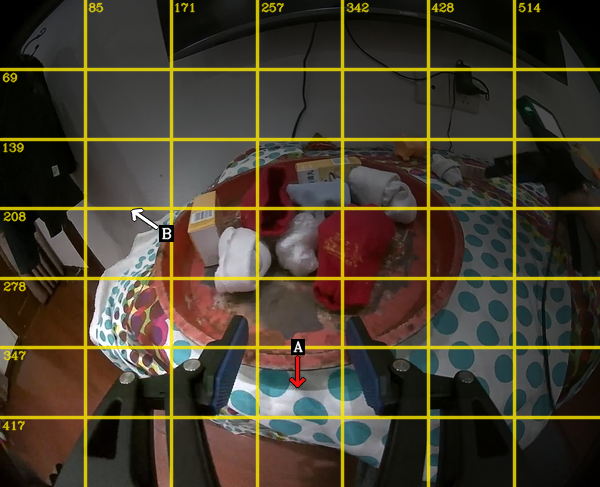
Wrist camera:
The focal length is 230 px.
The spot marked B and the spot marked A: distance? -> It comes to 896 mm.
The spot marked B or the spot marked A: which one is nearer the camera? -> The spot marked A is closest.
